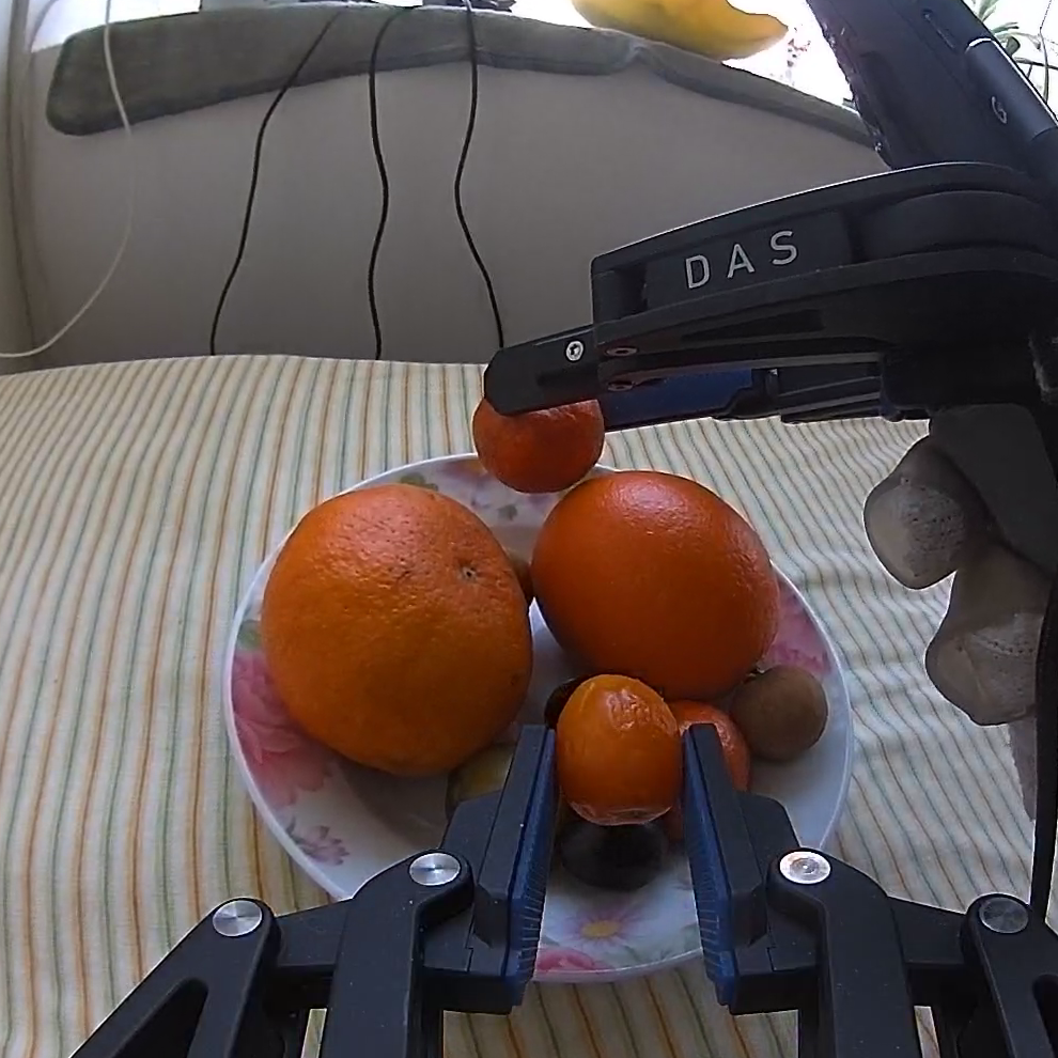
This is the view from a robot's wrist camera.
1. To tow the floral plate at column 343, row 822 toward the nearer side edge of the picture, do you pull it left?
yes
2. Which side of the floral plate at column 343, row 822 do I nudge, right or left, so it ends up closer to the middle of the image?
left
